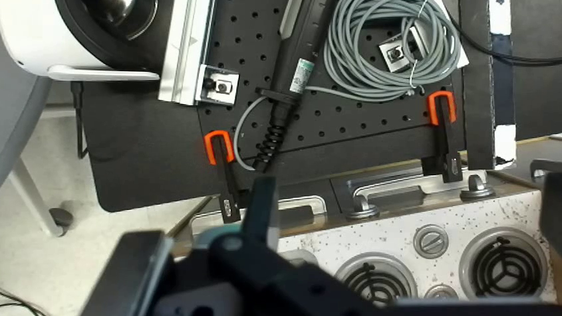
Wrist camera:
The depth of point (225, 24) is 56.2 cm.
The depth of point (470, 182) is 78.3 cm.
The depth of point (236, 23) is 56.0 cm.
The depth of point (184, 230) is 91.8 cm.
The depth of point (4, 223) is 138.0 cm.
